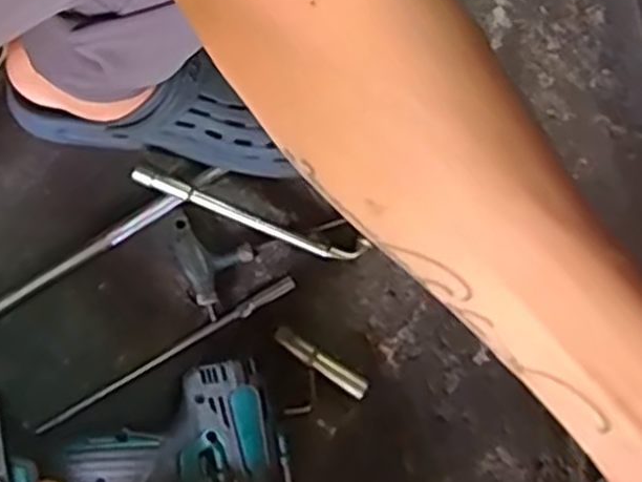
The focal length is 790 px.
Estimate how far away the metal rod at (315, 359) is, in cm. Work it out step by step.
Opposite edges: (275, 332), (366, 392)
Actual size across the view: about 8.0 cm
Size in pixels = sqrt((366 - 275)^2 + (392 - 332)^2) = 109 px
Distance from the camera = focal length * actual size / size in pixels = 790 * 8.0 / 109 = 58.0 cm
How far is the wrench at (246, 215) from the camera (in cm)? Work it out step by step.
Opposite edges: (131, 177), (361, 255)
Actual size across the view: about 18.7 cm
Size in pixels = sqrt((361 - 131)^2 + (255 - 177)^2) = 243 px
Distance from the camera = focal length * actual size / size in pixels = 790 * 18.7 / 243 = 60.8 cm
